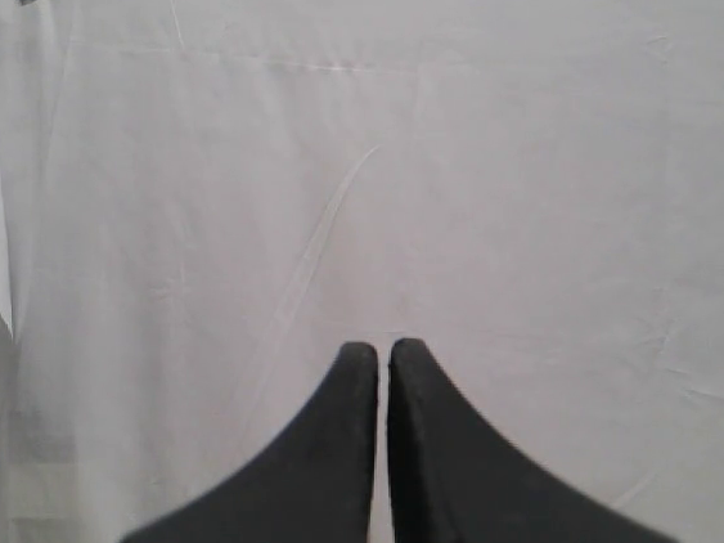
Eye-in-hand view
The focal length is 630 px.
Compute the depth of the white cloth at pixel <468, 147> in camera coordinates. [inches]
Approximately 27.7 in.

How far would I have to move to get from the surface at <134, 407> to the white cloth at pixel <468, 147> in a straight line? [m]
0.515 m or so.

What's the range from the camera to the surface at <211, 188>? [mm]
About 762 mm from the camera.

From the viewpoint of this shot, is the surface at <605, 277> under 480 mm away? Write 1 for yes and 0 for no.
0

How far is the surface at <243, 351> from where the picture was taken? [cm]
The camera is 76.9 cm from the surface at <243, 351>.

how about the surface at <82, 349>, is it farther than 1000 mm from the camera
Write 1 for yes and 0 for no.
0

